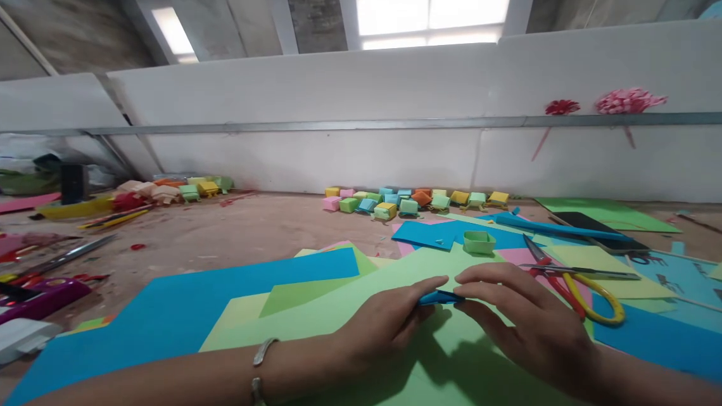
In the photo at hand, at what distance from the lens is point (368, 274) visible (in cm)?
32.4

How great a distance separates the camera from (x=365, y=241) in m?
0.417

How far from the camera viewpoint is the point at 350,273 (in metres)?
0.332

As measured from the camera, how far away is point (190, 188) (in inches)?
28.92

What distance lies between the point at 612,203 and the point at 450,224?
483 mm

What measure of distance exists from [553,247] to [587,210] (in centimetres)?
25.0

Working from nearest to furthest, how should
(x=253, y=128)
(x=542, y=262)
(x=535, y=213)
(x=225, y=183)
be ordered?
(x=542, y=262)
(x=535, y=213)
(x=253, y=128)
(x=225, y=183)

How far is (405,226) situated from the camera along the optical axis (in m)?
0.454

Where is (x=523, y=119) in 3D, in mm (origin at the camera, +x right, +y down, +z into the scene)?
(379, -260, 413)

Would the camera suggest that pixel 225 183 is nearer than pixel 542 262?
No

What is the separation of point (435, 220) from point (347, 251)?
0.227 meters

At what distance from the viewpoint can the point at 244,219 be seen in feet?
1.908

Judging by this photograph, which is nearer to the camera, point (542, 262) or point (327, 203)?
point (542, 262)

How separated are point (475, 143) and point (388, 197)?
1.027 feet

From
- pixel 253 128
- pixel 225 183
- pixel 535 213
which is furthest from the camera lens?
pixel 225 183

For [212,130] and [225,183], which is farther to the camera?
[225,183]

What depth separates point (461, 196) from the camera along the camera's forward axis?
51.6 centimetres

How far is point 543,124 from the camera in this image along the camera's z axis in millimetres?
411

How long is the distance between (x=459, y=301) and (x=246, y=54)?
2.153 m

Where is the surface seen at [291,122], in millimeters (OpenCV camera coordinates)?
(-196, -309, 610)

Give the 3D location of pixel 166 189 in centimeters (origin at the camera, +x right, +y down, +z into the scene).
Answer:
(-61.6, -6.1, 74.7)

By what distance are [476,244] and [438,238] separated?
73mm

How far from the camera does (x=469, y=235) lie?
35.6 centimetres
